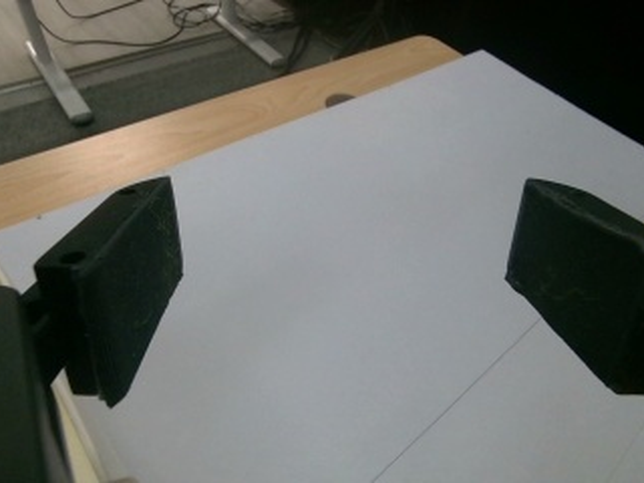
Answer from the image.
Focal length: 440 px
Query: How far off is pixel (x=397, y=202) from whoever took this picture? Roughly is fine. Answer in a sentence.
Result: The estimated depth of pixel (x=397, y=202) from the camera is 40 cm.
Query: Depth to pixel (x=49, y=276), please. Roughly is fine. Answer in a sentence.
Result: The z-distance from the camera to pixel (x=49, y=276) is 7 cm.
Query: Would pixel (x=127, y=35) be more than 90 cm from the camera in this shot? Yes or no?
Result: yes
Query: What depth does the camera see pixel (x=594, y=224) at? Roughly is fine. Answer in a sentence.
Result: Relative to the camera, pixel (x=594, y=224) sits at a depth of 8 cm.
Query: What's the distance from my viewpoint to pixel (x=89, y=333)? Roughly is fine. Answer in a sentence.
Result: The distance between the lens and pixel (x=89, y=333) is 7 cm.
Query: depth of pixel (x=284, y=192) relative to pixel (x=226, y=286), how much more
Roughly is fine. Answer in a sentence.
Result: Along the depth axis, pixel (x=284, y=192) lies beyond pixel (x=226, y=286) by 7 cm.
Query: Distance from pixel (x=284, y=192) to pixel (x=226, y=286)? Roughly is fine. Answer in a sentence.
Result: The 3D distance between pixel (x=226, y=286) and pixel (x=284, y=192) comes to 11 cm.
